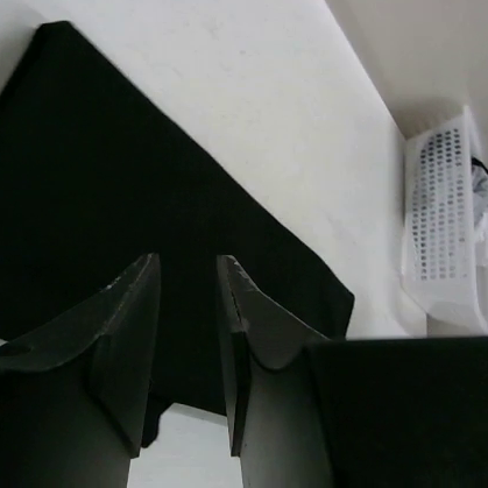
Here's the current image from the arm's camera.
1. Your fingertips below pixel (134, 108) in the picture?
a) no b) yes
b) yes
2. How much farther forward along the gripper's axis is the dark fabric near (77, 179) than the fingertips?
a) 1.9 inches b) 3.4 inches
b) 3.4 inches
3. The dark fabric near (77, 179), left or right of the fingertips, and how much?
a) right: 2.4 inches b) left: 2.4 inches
b) left: 2.4 inches
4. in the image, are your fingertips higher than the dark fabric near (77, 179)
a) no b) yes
a) no
